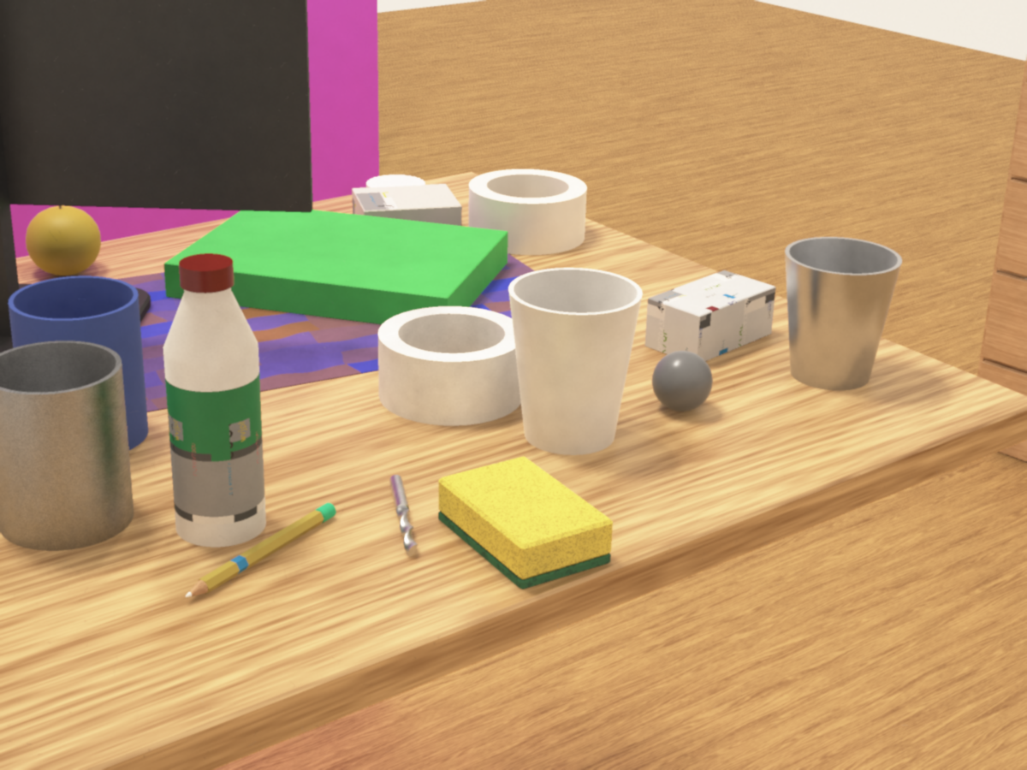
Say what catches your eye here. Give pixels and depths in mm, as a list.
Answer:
- bottle (214, 410): 900 mm

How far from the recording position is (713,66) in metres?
5.68

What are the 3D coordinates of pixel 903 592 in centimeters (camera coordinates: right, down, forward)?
(58.7, 31.2, 239.3)

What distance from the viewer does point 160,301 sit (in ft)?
4.25

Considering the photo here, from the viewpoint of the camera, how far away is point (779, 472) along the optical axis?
1042mm

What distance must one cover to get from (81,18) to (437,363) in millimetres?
355

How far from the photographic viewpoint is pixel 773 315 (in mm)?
1303

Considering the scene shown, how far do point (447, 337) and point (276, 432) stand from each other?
0.16 metres

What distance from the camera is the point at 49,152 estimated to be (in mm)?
1163

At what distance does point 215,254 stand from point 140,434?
0.658ft

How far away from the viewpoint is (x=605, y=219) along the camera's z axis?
4.03 m

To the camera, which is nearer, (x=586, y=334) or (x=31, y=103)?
(x=586, y=334)

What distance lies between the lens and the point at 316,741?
2024mm

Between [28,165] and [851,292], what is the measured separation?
1.981 feet

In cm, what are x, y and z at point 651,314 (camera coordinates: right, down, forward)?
(10.6, -5.4, 122.0)

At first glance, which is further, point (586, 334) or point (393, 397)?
point (393, 397)

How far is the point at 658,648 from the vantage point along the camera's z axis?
7.346ft

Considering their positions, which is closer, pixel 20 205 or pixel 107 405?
pixel 107 405
